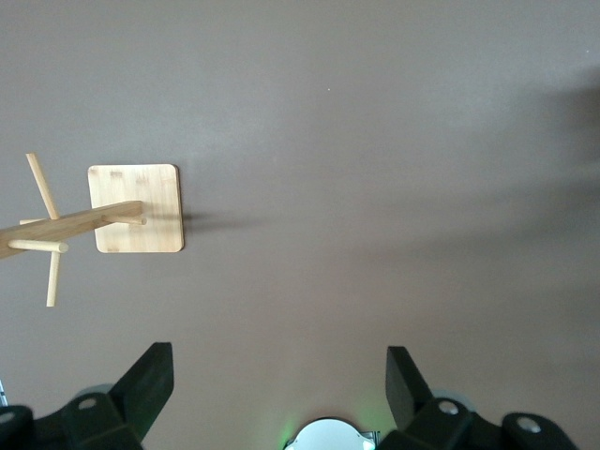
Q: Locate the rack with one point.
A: column 71, row 226
